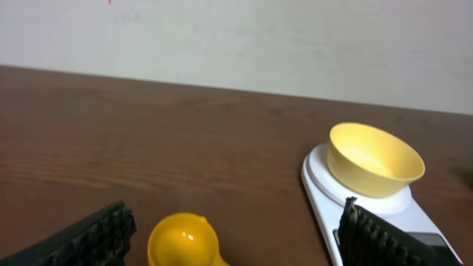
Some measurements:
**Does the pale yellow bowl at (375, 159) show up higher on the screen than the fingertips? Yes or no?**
Yes.

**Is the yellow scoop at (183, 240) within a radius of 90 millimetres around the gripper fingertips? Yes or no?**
No.

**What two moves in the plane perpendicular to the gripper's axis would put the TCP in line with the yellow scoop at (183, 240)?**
54 millimetres left, then 130 millimetres down.

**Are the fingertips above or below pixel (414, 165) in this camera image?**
Below.

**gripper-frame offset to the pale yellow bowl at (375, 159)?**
201 millimetres right, then 117 millimetres down, then 228 millimetres forward.

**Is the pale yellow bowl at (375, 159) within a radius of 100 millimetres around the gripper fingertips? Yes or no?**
No.

